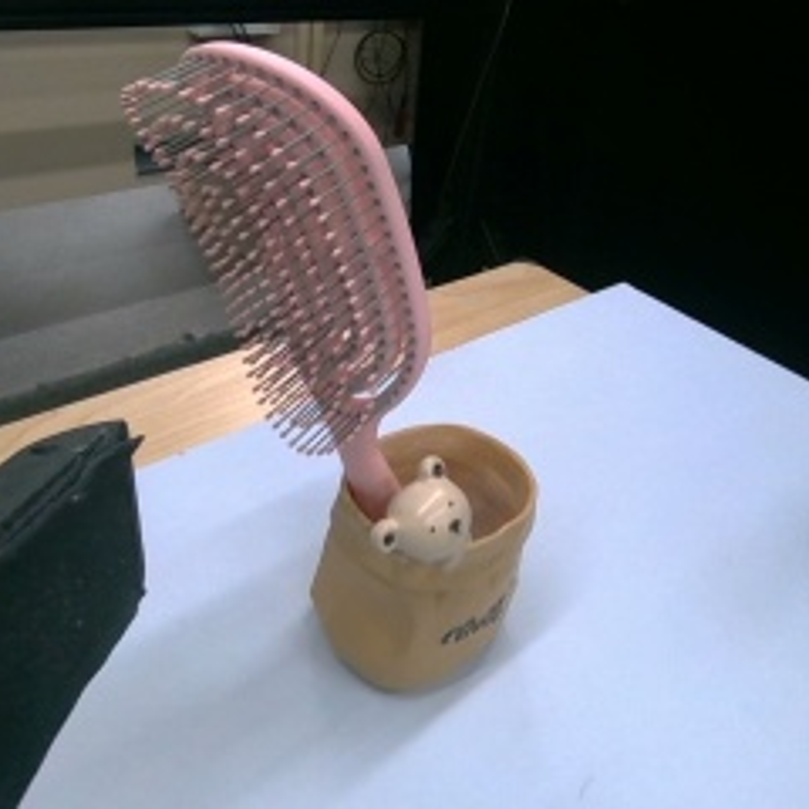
Guess the length of the tan soft cup at 429,584.
10.8 centimeters

Which has the larger distance to the camera, the tan soft cup at 429,584 or the pink hairbrush at 298,254?
the tan soft cup

How much is the width of the tan soft cup at 429,584?
7.5 centimeters

